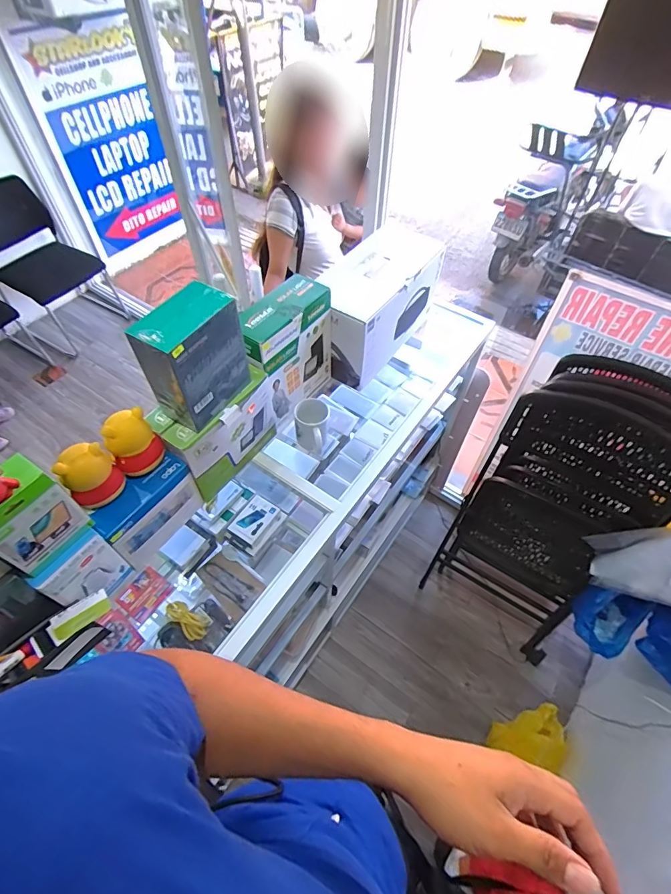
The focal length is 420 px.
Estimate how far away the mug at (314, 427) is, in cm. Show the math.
Edge pixels: (313, 398), (308, 452)
Real size ≈ 12.7 cm
Size in the image = √((313 − 308)² + (452 − 398)²) = 54 px
Depth = focal length × real size / size in the image = 420 × 12.7 / 54 = 98.8 cm
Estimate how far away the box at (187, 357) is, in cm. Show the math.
Edge pixels: (160, 304), (230, 402)
Real size ≈ 21.5 cm
Size in the image = √((230 − 160)² + (402 − 304)²) = 120 px
Depth = focal length × real size / size in the image = 420 × 21.5 / 120 = 75.2 cm
